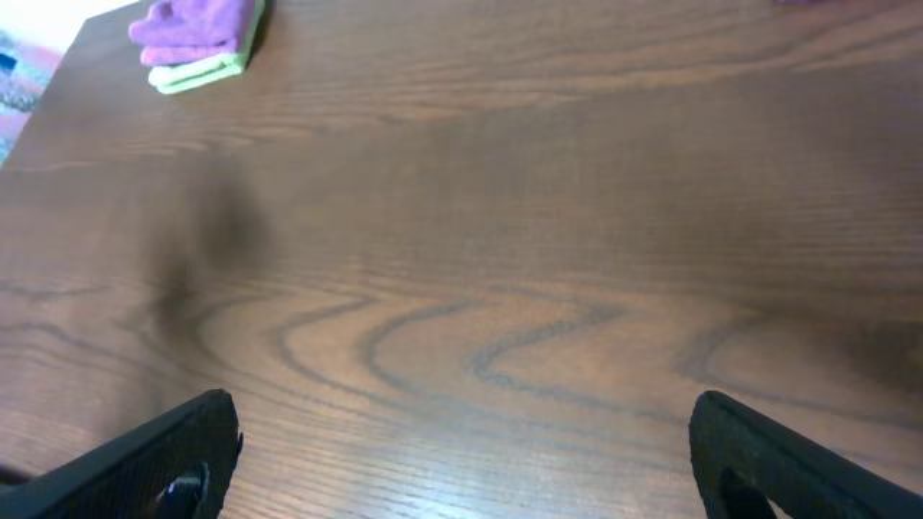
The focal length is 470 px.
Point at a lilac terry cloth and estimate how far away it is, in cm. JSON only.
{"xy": [183, 22], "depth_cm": 57.1}
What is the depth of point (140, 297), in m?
0.505
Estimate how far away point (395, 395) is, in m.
0.350
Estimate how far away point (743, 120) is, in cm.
32.8
